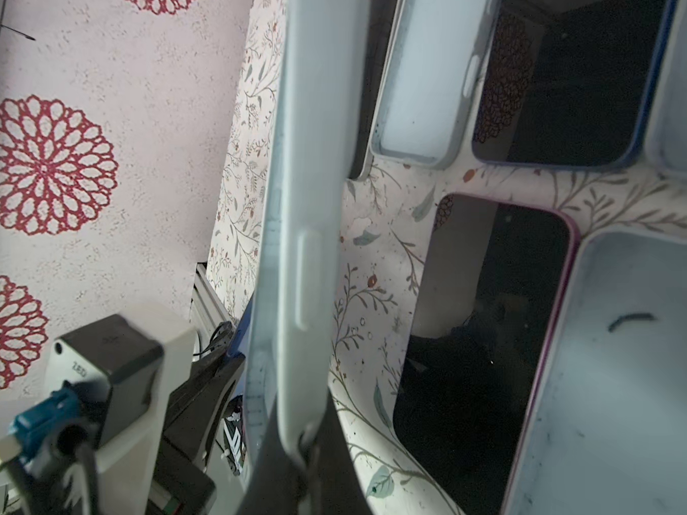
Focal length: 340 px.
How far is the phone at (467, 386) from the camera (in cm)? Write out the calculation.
True span ≈ 14.6 cm
Edges: (443, 488), (511, 204)
Span in the image = √((511 − 443)² + (488 − 204)²) = 292 px
Depth = focal length × true span ÷ span in the image = 340 × 14.6 ÷ 292 = 17.0 cm
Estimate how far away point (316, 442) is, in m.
0.074
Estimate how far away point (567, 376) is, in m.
0.147
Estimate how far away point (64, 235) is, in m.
0.587
